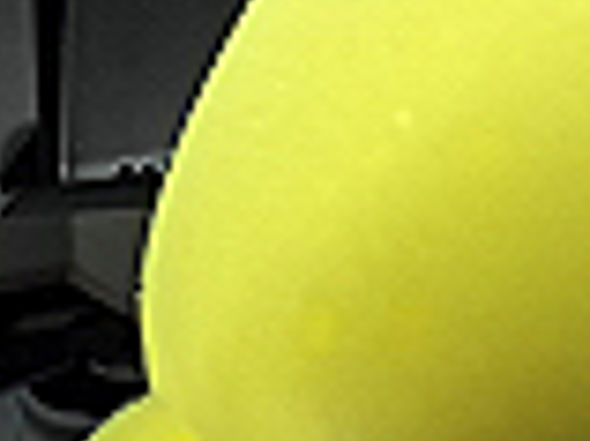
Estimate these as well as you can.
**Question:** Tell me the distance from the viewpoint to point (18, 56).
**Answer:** 51.7 cm.

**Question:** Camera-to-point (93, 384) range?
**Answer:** 50.0 cm.

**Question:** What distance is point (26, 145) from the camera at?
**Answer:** 50.7 cm.

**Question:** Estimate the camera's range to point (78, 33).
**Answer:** 54.1 cm.

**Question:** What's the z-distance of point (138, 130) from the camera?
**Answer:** 51.2 cm.

